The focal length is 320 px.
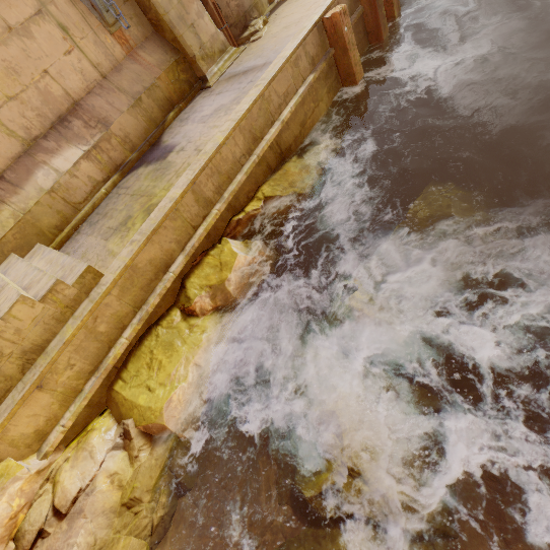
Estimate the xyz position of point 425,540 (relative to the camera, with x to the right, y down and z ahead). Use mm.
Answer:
(1425, 2505, 3011)

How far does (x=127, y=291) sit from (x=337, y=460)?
361cm

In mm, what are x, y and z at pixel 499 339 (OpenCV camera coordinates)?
(2638, 756, 3720)

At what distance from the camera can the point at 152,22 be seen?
698 cm

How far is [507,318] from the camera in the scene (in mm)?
3796

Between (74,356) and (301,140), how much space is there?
19.3 ft

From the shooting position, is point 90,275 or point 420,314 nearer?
point 420,314

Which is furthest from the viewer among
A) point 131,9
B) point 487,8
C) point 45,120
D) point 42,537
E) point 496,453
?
point 487,8

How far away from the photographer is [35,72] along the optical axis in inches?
228

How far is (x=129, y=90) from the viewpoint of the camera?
264 inches

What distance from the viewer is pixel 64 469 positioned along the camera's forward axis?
429cm

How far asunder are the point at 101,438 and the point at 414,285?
482 cm

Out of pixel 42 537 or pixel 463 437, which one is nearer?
pixel 463 437

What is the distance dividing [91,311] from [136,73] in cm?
521

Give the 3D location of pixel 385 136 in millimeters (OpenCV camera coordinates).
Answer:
(2571, -3223, 7490)

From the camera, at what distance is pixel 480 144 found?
19.9 ft

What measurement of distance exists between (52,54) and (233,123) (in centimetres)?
350

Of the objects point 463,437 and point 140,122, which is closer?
point 463,437

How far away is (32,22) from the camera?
5650 mm

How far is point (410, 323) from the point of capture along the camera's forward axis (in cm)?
418

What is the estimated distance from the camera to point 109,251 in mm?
5170

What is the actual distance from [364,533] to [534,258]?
3.90 m

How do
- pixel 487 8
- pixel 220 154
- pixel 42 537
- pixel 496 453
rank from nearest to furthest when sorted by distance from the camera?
pixel 496 453 → pixel 42 537 → pixel 220 154 → pixel 487 8
